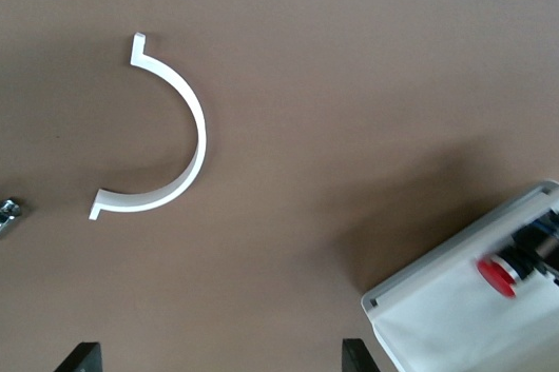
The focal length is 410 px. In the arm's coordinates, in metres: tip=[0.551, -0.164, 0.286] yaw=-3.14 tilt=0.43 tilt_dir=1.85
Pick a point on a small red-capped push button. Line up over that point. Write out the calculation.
Small red-capped push button: at (496, 275)
Going straight down, the gripper lands at: (203, 126)
Gap right in the image ≈ 0.307 m
Gap up in the image ≈ -0.164 m
Image right, in the arm's axes = (cos(yaw), sin(yaw)) = (cos(-3.14), sin(-3.14)) = (-1.000, -0.002)
Image up, in the arm's axes = (-sin(yaw), cos(yaw)) = (0.002, -1.000)
Move = gap right × image right + gap up × image up = 0.307 × (-1.000, -0.002) + (-0.164) × (0.002, -1.000) = (-0.307, 0.163) m
New position = tip + move = (0.551, -0.164) + (-0.307, 0.163) = (0.244, -0.001) m
Length of the move = √((-0.307)² + 0.163²) = 0.348 m
Lined up before the move (within 0.02 m)? 0.348 ≥ 0.02, so no
